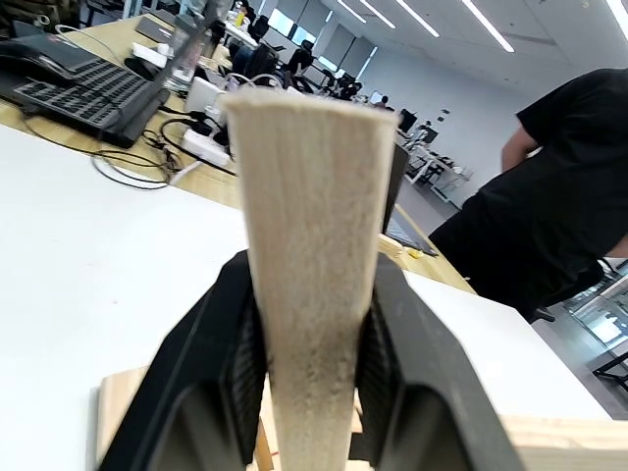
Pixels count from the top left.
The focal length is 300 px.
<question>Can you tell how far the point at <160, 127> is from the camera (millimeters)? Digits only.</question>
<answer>601</answer>
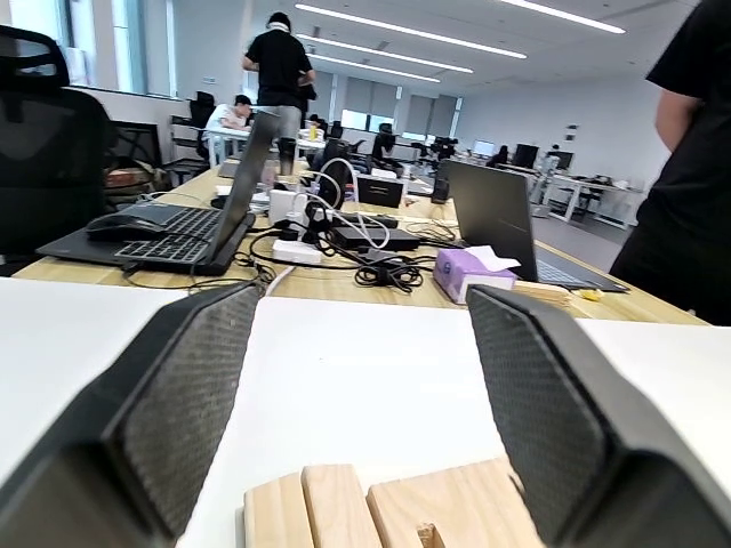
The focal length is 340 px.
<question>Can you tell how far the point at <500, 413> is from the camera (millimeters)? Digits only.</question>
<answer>80</answer>
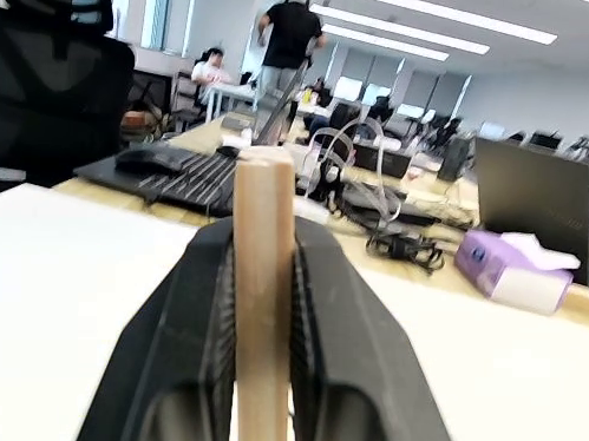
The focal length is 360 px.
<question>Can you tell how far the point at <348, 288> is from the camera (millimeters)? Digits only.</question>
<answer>68</answer>
